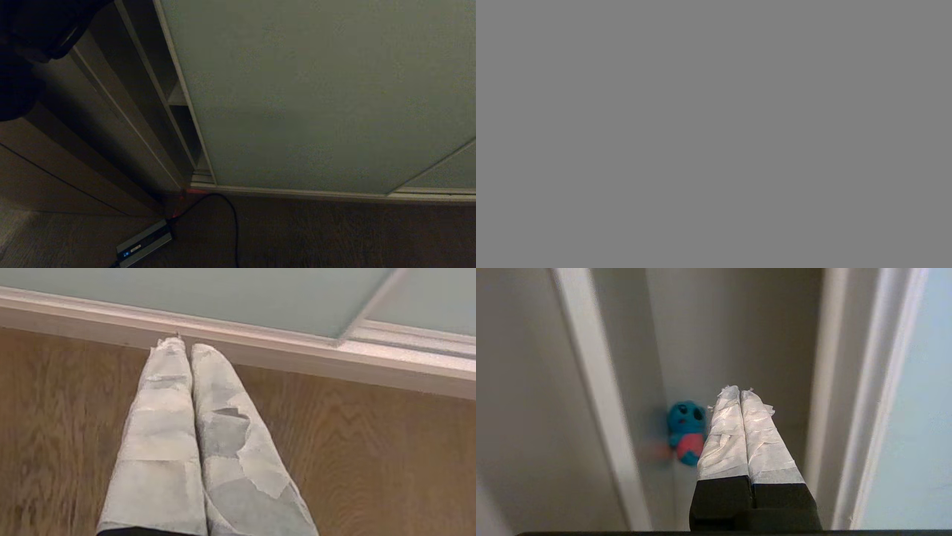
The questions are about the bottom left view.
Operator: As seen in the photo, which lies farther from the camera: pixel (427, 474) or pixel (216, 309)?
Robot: pixel (427, 474)
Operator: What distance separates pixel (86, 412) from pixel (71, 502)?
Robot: 0.13 m
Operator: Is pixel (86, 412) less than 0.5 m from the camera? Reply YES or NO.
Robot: NO
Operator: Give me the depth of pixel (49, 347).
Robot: 0.76 m
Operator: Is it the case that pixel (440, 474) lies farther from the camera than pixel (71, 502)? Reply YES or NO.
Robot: YES
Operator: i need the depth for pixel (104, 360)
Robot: 0.77 m
